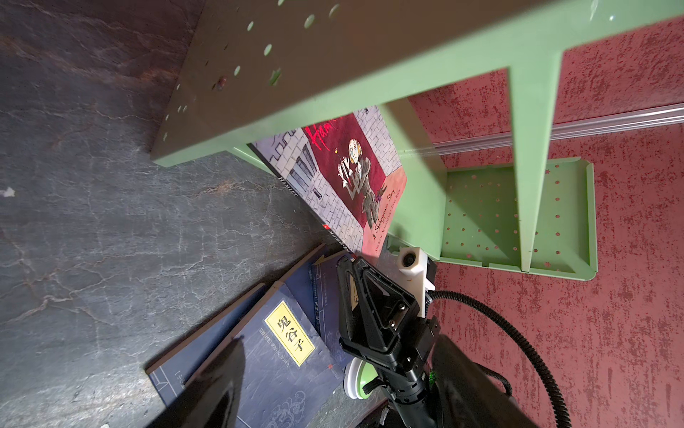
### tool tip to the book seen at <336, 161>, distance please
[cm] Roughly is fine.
15 cm from the fingertips.

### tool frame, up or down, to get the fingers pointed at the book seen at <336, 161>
For pointing at the book seen at <336, 161>, the required vertical shift in the gripper's frame is up.

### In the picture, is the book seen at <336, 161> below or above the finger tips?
The book seen at <336, 161> appears above the finger tips in the picture.

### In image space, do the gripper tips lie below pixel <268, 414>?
No.

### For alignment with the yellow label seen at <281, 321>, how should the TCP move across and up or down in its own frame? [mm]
It's 72 mm to the left and 161 mm down in the gripper's frame.

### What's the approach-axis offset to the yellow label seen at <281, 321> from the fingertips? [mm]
Roughly 147 mm ahead of the tips.

